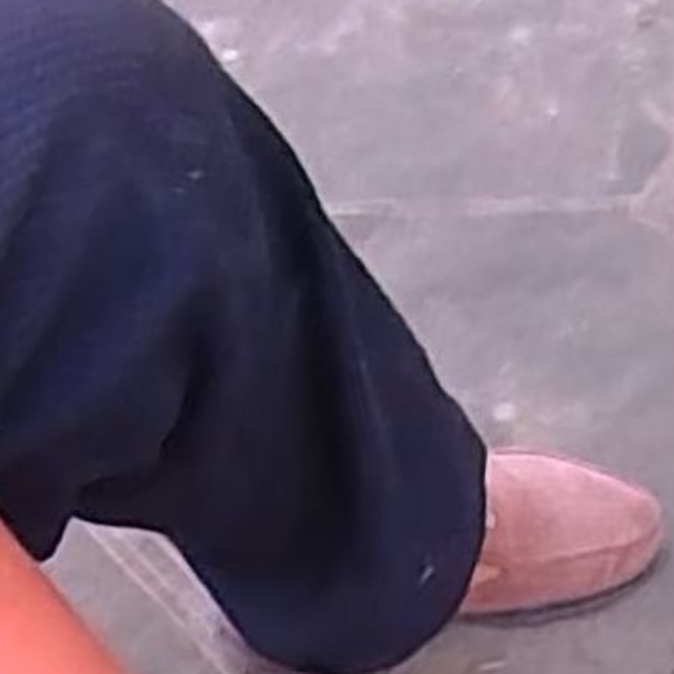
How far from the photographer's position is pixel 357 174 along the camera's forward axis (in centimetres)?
92.5

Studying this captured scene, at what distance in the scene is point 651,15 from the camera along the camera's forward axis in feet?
3.22

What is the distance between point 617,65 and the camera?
0.96m

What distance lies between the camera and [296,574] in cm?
55.6

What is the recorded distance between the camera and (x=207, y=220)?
0.36 meters

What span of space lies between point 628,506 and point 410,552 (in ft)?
0.65

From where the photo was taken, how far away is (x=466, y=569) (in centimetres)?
66.7

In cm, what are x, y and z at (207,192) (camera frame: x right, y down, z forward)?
(-3.7, -4.2, 35.9)

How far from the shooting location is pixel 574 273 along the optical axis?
2.817ft

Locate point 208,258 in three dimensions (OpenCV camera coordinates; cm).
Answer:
(-3.7, -2.3, 36.4)

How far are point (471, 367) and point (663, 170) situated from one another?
216mm

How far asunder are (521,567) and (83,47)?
1.468 ft

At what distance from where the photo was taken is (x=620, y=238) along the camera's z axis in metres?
0.87

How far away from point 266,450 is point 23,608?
20.4 centimetres

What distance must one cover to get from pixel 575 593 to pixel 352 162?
36.8cm

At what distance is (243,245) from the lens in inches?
15.07

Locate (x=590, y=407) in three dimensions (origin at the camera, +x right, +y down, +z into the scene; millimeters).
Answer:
(162, 43, 804)
